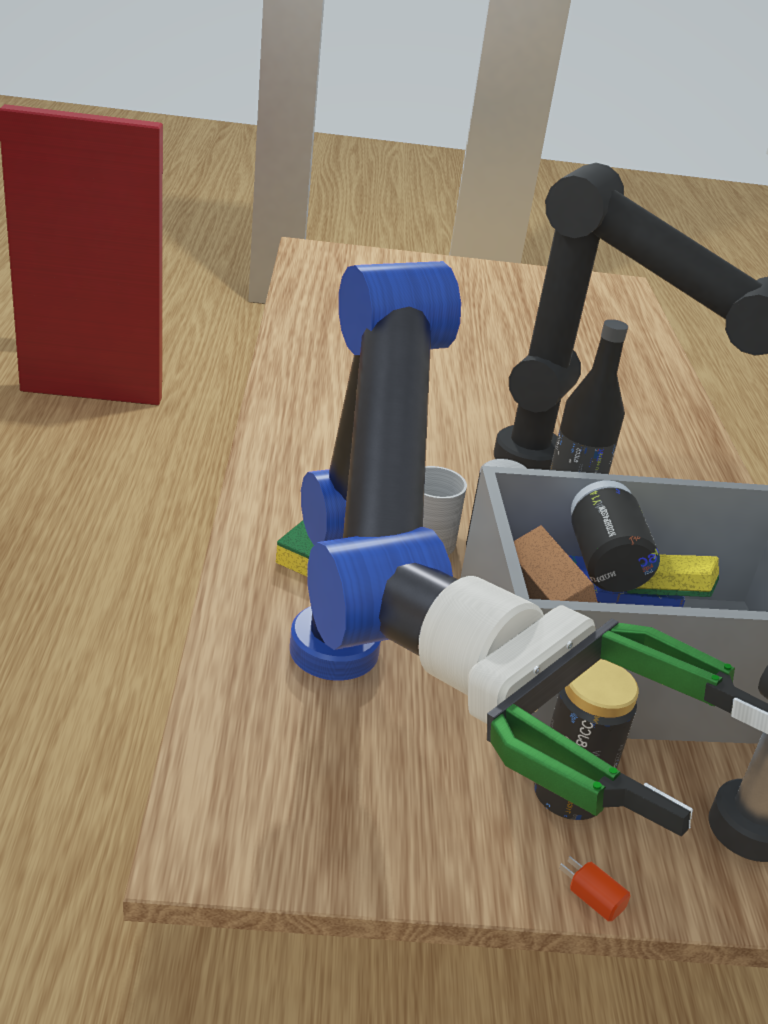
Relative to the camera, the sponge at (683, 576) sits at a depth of 1.2m.
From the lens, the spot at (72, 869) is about 1.7m away.
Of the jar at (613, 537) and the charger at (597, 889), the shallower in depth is the charger.
